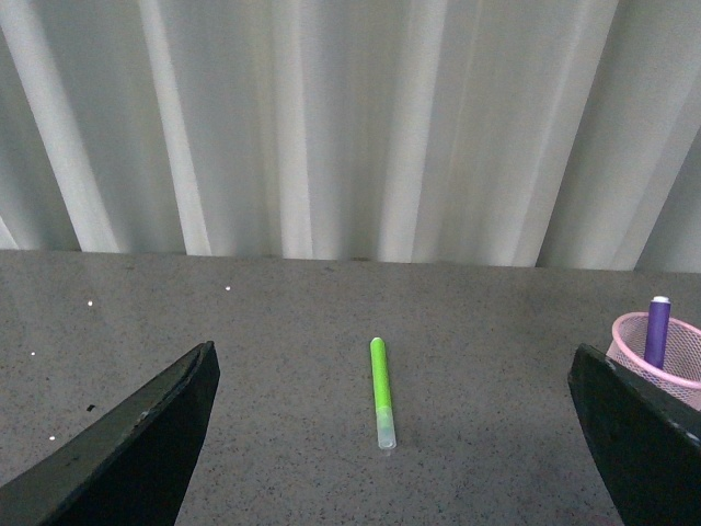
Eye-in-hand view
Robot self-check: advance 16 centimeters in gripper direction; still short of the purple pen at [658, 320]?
yes

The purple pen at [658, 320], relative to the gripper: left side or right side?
right

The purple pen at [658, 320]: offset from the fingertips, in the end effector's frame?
26.9 centimeters right, 16.5 centimeters down, 23.7 centimeters forward

